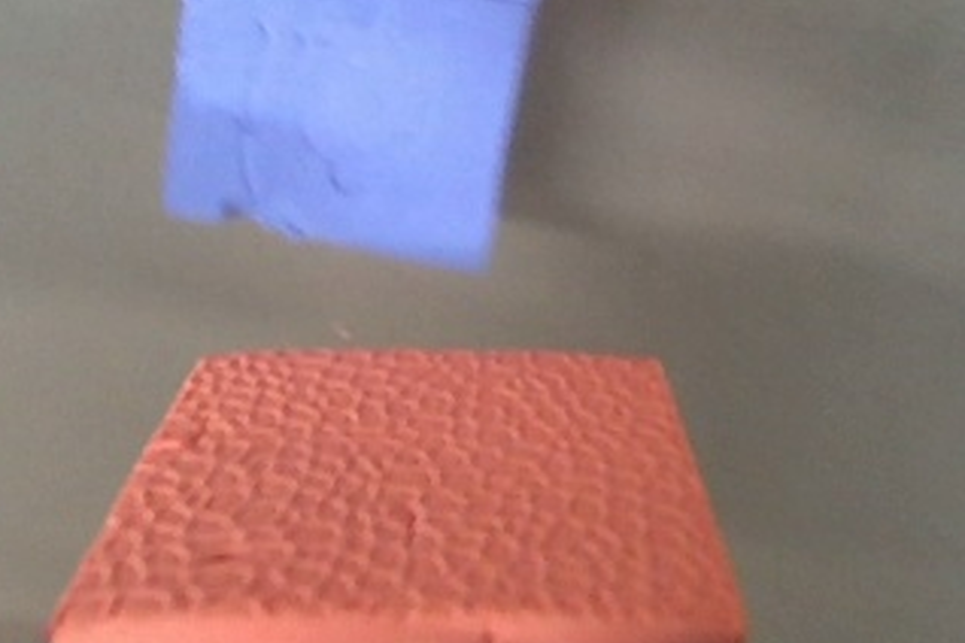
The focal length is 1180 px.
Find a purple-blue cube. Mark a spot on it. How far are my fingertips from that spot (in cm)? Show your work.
Where the fingertips would meet: at (427, 630), depth ≈ 16.4 cm
Purple-blue cube: at (347, 71), depth ≈ 20.8 cm
Forward = object depth - fingertip depth = 20.8 - 16.4 = 4.4 cm
Right of the fingertips ≈ -1.7 cm
Down from the fingertips ≈ -8.2 cm
Straight-line distance = √(forward² + right² + down²) = √(4.4² + (-1.7)² + (-8.2)²) = 9.5 cm
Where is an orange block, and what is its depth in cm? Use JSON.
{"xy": [402, 571], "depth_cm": 10.2}
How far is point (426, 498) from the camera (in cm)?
11.4
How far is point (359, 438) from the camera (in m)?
0.125
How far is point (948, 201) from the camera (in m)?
0.270
